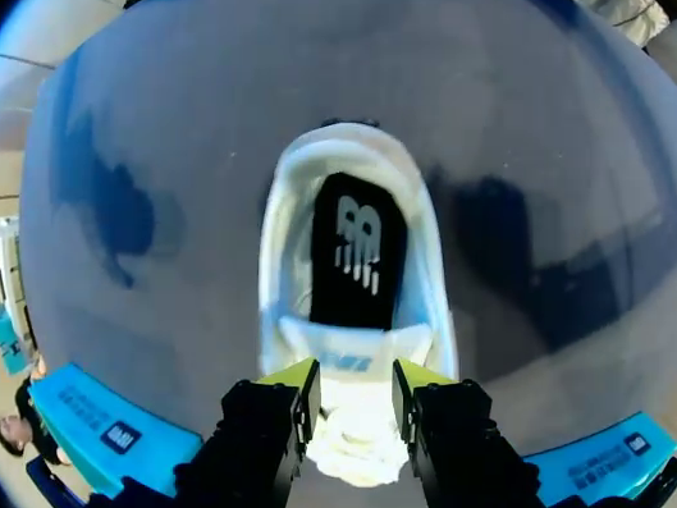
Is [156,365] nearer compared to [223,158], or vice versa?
[223,158]

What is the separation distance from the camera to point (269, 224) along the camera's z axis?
4.94 inches

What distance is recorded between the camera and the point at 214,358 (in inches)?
9.39

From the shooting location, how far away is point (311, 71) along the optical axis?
189 millimetres

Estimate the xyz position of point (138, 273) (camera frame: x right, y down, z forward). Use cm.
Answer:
(-21.9, 2.0, 23.7)

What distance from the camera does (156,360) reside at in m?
0.25

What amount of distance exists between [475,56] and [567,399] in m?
0.39

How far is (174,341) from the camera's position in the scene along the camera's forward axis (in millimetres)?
243

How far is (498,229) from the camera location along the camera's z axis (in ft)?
0.62

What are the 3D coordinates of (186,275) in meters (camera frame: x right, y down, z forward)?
(-0.145, 0.020, 0.228)

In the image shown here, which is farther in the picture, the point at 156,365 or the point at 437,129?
the point at 156,365

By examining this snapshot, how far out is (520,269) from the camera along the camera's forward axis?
19.1 cm

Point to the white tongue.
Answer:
[352, 435]

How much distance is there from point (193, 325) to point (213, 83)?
23.4 centimetres

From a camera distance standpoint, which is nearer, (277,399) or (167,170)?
(277,399)

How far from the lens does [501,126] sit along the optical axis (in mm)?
177

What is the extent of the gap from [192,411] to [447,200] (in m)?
0.36

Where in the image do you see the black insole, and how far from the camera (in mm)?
[357,250], 164 mm

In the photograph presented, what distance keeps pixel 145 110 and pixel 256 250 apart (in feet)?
0.70
